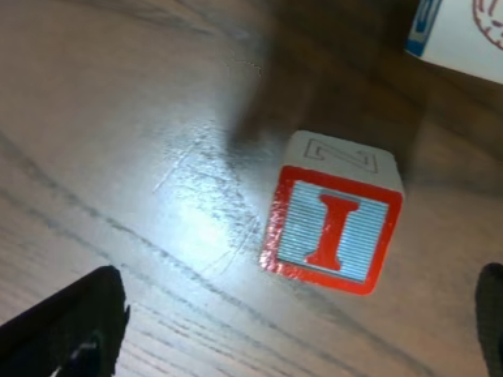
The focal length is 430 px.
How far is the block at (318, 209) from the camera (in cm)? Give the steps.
Actual size: about 3.0 cm
Edges: (273, 197), (394, 229)
Apparent size = sqrt((394 - 273)^2 + (229 - 197)^2) = 125 px
Distance = focal length * actual size / apparent size = 430 * 3.0 / 125 = 10.3 cm
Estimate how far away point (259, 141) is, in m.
0.129
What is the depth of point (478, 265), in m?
0.133
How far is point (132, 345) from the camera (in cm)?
15.8
